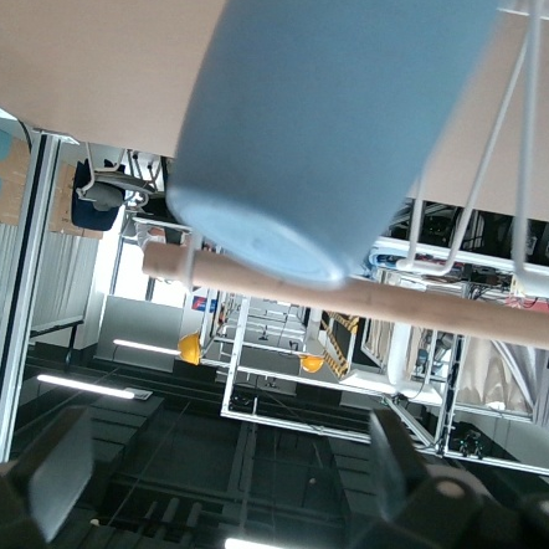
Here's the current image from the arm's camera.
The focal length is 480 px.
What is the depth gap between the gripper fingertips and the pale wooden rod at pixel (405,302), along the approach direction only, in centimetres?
1.6 cm more.
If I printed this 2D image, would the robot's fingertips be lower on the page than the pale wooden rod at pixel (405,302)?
Yes.
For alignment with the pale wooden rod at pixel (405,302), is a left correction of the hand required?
No.
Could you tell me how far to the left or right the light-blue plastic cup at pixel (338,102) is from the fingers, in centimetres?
About 2.8 cm right, I think.
